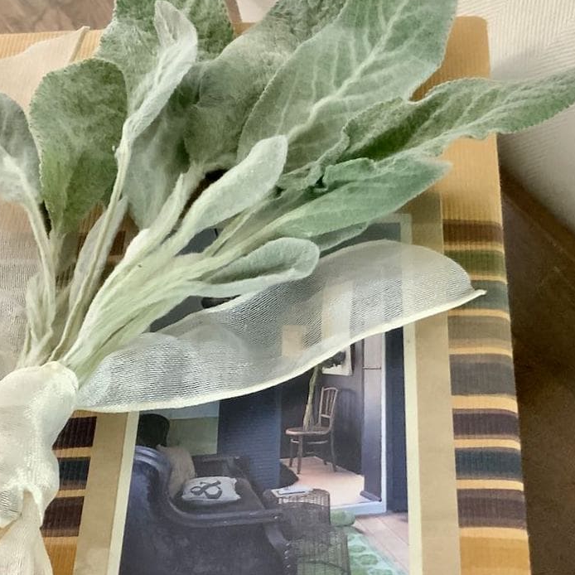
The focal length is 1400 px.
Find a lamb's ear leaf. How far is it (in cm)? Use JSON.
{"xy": [461, 113], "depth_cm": 51.2}
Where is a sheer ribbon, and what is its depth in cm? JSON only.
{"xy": [29, 408], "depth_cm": 47.0}
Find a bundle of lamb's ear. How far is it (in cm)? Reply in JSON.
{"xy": [205, 227], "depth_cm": 50.2}
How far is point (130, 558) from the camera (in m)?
0.491
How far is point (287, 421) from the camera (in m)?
0.520
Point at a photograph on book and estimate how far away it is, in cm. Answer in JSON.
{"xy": [275, 490], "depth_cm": 50.6}
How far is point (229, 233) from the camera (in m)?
0.516
